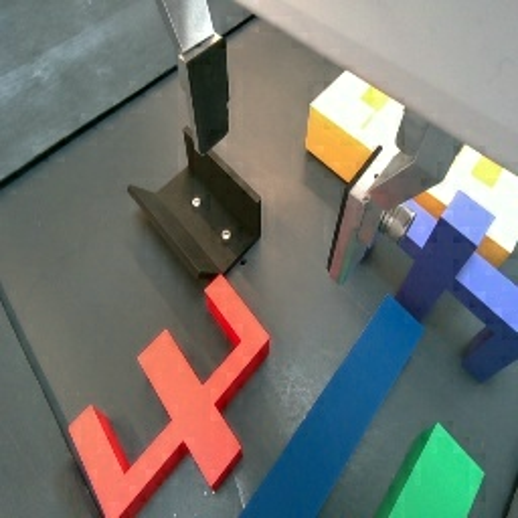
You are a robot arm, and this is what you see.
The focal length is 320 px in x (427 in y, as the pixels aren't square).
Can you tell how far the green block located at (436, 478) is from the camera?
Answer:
about 22 cm
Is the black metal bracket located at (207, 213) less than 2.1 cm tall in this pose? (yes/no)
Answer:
no
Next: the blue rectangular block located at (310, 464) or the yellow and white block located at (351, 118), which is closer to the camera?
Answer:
the blue rectangular block
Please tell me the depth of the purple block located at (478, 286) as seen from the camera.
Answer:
about 25 cm
